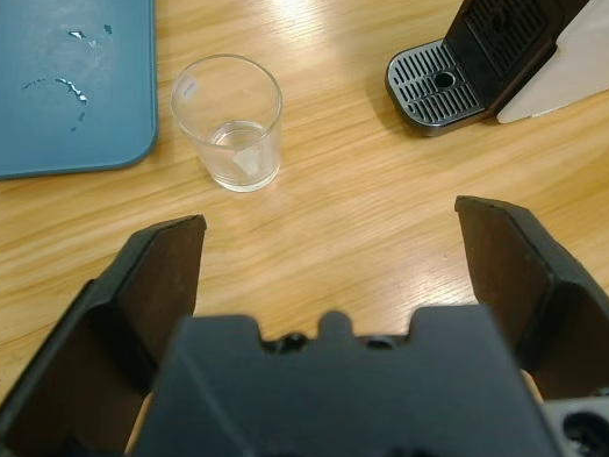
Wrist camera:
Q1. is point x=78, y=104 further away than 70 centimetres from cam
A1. no

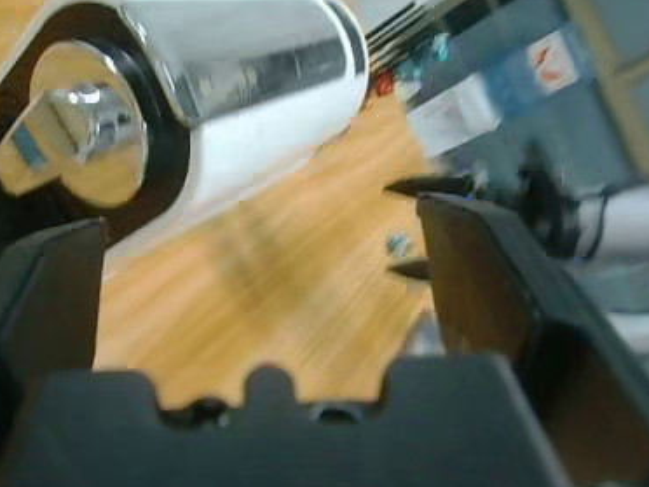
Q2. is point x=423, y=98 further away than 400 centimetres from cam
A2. no

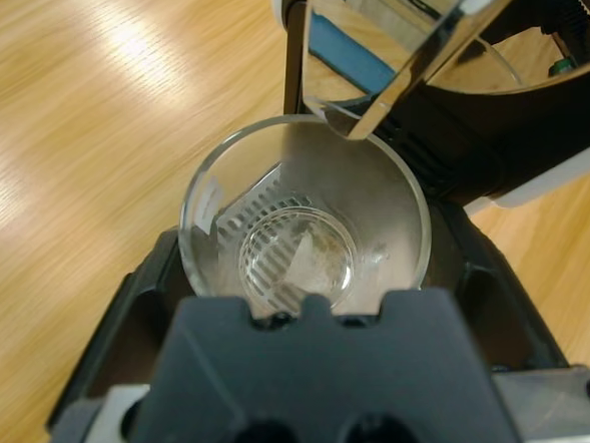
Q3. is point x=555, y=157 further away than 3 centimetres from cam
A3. yes

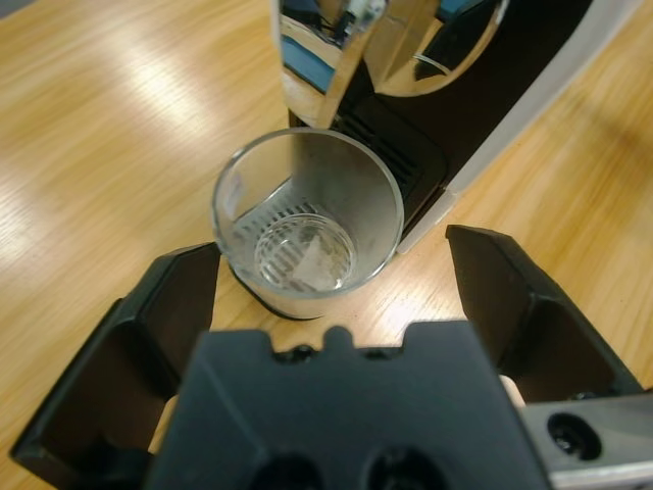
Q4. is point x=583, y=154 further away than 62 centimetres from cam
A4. no

